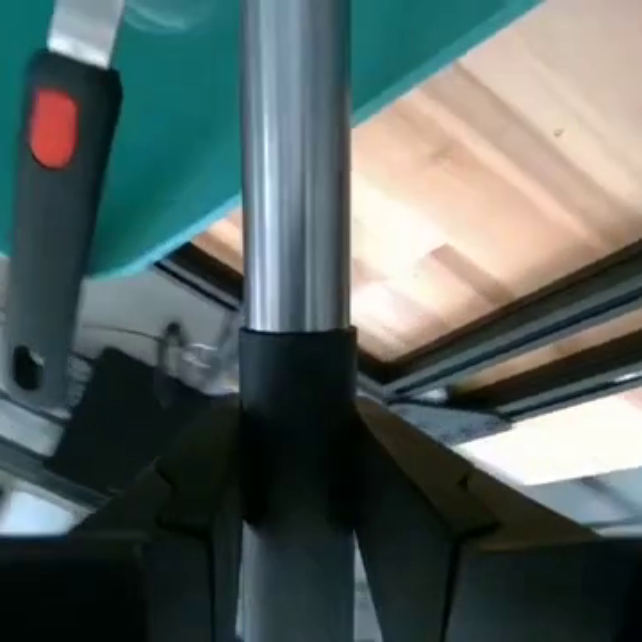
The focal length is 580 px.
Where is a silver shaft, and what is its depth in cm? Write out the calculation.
Position in the image: (296, 34)
Opposite edges: (245, 166), (348, 166)
Size in pixels = 348 - 245 = 103 px
Real size ≈ 1.6 cm
Depth = focal length · real size / size in pixels = 580 · 1.6 / 103 = 9.0 cm
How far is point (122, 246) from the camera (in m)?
0.184
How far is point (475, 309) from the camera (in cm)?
32.5
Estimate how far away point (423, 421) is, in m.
0.395
